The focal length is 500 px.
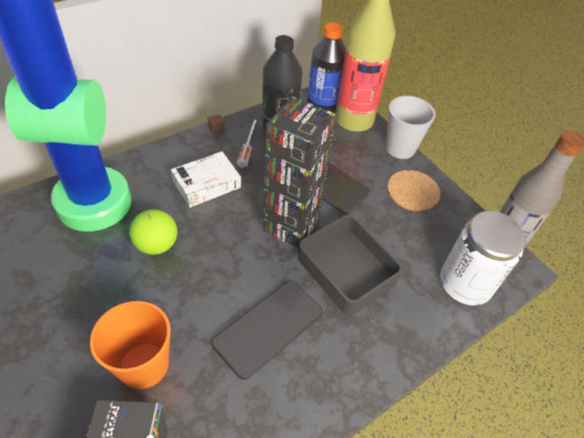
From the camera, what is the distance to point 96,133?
64.6cm

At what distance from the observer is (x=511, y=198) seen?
696mm

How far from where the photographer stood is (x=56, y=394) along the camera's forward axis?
0.604 m

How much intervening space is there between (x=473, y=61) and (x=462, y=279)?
185.9cm

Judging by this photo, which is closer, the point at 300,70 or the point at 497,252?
the point at 497,252

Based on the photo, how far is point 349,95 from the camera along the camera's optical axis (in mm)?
876

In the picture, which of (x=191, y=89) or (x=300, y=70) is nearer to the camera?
(x=300, y=70)

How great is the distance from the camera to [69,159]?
2.179ft

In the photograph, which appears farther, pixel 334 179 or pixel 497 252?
pixel 334 179

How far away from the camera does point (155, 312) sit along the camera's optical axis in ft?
1.932

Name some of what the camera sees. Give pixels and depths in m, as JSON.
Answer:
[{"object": "box", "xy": [206, 178], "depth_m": 0.795}, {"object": "cup", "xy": [404, 133], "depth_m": 0.837}, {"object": "coaster", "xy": [414, 190], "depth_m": 0.840}]

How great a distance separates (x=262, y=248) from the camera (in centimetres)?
75.1

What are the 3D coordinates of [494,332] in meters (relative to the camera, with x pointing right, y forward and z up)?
(0.578, 1.383, -0.323)

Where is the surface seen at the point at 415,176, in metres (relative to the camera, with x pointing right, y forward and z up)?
(0.217, 0.861, 0.074)

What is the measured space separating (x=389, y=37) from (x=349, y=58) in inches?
2.96

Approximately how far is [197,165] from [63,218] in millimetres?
210

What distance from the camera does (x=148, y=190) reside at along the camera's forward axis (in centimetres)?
80.8

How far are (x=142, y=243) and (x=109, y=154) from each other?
0.345 metres
